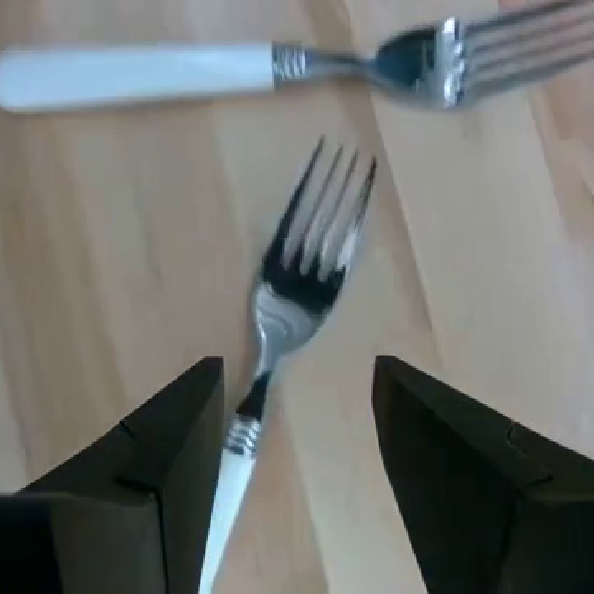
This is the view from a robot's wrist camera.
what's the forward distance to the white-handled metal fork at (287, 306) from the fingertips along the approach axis 4.6 cm
